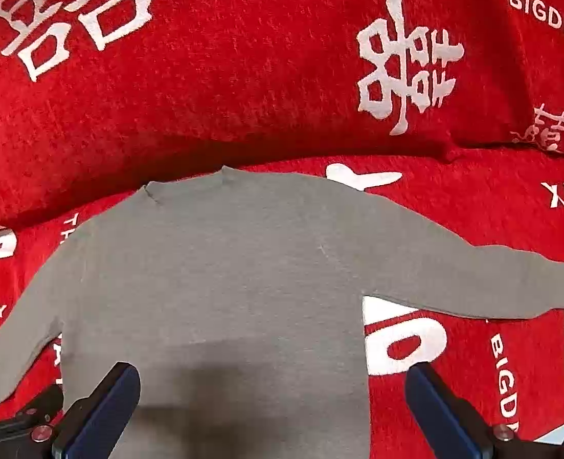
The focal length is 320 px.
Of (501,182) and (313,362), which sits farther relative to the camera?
(501,182)

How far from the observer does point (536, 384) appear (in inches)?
12.86

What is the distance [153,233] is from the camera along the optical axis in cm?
45.2

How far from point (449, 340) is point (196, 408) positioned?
343mm

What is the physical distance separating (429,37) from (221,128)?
0.33 metres

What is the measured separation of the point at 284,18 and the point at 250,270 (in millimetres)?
329

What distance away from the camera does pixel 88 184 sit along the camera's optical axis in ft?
1.49

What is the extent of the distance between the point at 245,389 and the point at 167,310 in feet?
0.48

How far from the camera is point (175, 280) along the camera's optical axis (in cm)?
41.4

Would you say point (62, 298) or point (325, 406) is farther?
point (62, 298)

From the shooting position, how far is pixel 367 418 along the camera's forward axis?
0.32 meters

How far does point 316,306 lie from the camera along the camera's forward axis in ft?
1.27

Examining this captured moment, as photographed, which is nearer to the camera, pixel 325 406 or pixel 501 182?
pixel 325 406

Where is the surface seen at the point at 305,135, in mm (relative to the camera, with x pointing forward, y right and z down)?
(453, 35, -138)

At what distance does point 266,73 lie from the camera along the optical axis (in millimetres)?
369

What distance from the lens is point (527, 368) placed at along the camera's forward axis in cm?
34.0

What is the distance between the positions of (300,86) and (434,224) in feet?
0.90

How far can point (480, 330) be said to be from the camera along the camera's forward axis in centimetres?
36.9

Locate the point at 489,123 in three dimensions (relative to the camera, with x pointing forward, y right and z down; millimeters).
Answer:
(473, 380, -211)

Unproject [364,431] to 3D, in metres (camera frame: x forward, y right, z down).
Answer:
(0.314, 0.102, 0.238)

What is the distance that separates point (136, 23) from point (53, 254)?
16.02 inches
